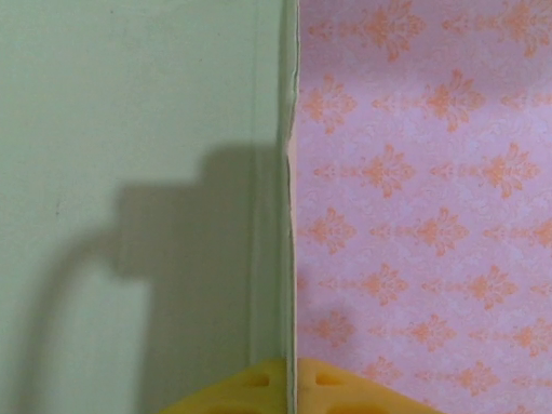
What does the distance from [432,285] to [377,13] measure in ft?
1.01

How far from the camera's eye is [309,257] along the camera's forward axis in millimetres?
506

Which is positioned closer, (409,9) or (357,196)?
(409,9)

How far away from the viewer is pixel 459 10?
38.0 cm

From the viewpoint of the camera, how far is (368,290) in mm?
511

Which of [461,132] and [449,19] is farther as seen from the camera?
[461,132]

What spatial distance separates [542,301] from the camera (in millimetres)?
477

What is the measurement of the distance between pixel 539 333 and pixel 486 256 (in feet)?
0.43

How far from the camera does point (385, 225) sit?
1.555ft

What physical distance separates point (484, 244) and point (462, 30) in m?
0.23

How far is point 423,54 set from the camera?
39.9 cm

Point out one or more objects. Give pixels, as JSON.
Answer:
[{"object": "broad panel", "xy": [105, 179]}]

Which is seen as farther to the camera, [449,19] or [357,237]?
[357,237]

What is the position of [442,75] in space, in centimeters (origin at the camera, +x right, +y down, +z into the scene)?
(16.1, -12.7, 40.4)

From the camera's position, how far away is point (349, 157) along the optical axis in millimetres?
451

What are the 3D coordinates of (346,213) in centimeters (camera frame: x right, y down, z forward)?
(8.0, 0.7, 47.6)

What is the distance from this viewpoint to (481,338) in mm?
511

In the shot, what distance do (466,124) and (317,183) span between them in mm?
164
